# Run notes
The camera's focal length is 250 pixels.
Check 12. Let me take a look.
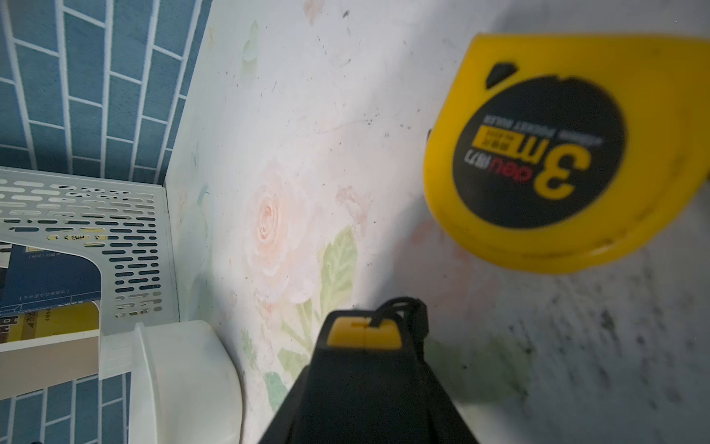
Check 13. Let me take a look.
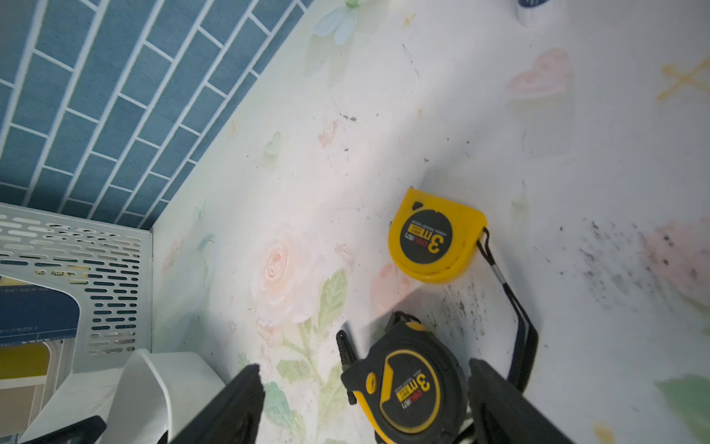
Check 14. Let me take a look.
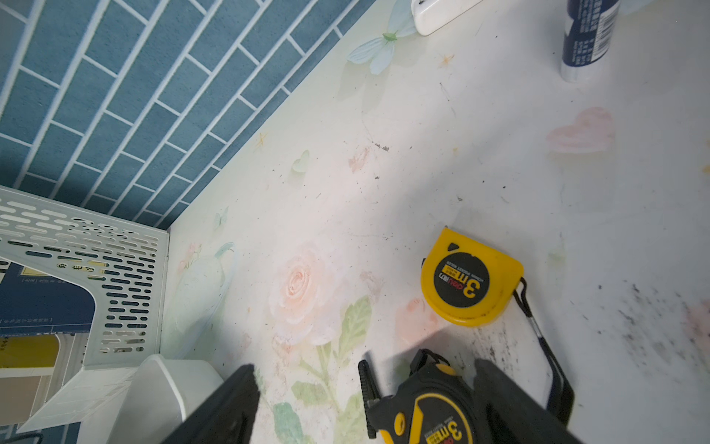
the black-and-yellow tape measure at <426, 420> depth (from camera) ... 0.15 meters.
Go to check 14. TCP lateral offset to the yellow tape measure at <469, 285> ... 0.07 meters right.
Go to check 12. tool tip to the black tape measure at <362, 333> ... 0.03 meters.
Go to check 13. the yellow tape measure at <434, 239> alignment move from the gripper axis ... 0.05 meters right, then 0.01 meters up.
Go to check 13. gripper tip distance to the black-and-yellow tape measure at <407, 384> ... 0.07 meters.
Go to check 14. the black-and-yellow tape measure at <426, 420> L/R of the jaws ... Right.
